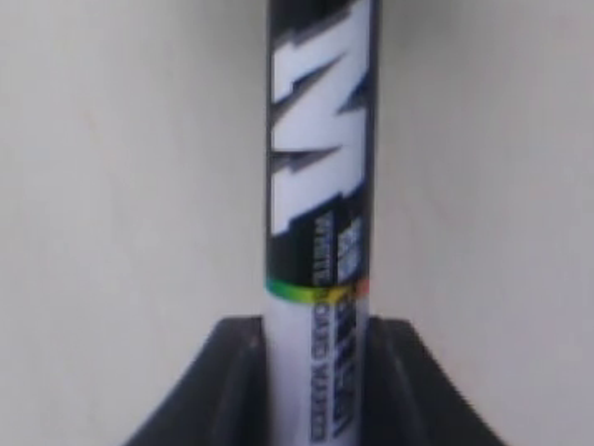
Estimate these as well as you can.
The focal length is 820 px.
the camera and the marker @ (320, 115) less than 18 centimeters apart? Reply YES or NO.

YES

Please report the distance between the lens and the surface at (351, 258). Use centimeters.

Around 10.4 centimeters.

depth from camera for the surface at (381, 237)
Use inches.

Around 6.5 inches.

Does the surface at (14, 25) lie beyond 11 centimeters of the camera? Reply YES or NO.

YES

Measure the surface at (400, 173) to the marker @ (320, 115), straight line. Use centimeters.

I get 6.9 centimeters.

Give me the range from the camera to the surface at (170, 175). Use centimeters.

It's roughly 16.8 centimeters from the lens.

